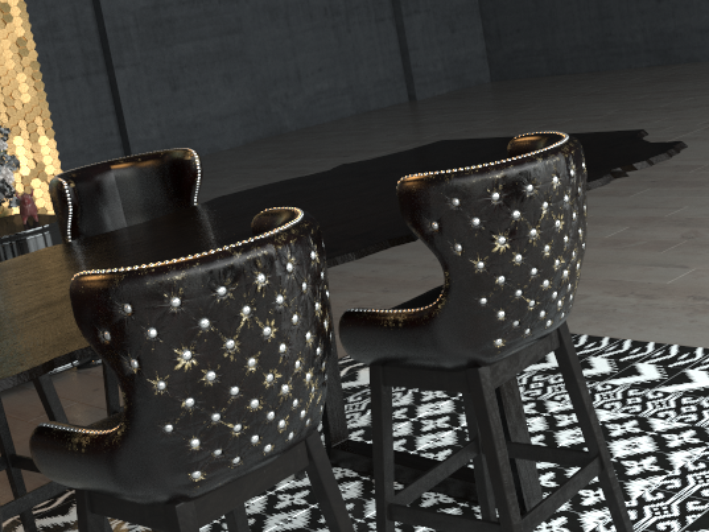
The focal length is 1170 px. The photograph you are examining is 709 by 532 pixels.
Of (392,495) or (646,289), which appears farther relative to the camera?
(646,289)

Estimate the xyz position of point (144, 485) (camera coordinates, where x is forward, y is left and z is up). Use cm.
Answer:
(207, 36, -37)

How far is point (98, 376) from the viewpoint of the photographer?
18.1ft

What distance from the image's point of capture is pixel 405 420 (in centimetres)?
418

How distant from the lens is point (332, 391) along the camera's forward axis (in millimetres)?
3851

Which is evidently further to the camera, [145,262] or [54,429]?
[145,262]

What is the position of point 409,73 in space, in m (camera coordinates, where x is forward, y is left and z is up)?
(16.92, -0.81, 2.81)

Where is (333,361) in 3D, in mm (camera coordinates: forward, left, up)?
(3839, 67, -306)

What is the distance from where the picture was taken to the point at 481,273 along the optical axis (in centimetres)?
240

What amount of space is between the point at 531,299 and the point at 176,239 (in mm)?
1144

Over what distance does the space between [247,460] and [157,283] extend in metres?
0.38

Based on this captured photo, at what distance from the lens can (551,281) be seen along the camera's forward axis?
8.13ft

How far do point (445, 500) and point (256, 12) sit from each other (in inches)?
493

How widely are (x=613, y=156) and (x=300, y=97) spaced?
41.9ft

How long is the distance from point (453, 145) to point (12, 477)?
180 centimetres

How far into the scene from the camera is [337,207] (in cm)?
324

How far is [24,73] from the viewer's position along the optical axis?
605cm

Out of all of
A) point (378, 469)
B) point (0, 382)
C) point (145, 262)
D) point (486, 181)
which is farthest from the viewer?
point (145, 262)

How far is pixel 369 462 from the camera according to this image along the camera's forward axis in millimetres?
3750

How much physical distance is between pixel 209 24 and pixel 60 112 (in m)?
2.26

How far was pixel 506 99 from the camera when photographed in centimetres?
1479

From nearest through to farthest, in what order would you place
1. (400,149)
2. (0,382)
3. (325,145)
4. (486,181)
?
1. (0,382)
2. (486,181)
3. (400,149)
4. (325,145)
